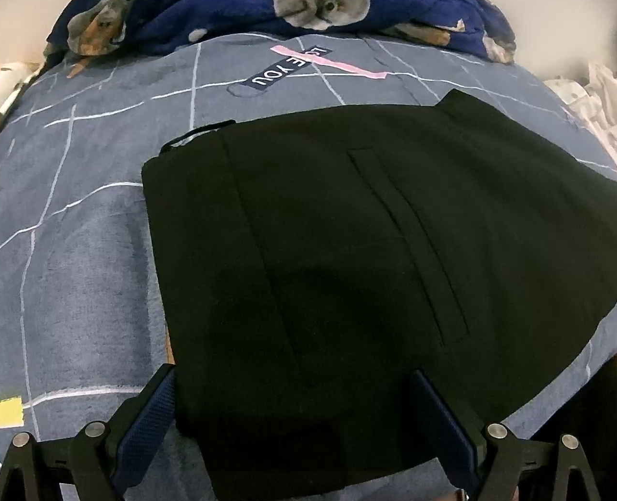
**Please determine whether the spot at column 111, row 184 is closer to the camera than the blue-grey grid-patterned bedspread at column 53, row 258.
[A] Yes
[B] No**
[B]

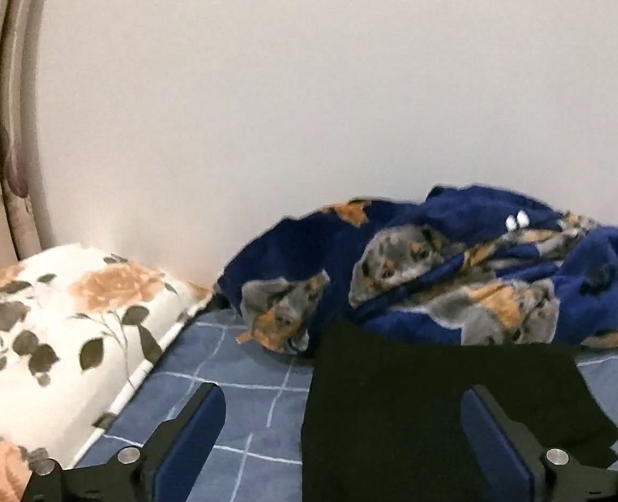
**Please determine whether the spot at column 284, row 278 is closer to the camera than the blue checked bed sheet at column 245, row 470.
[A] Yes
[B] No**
[B]

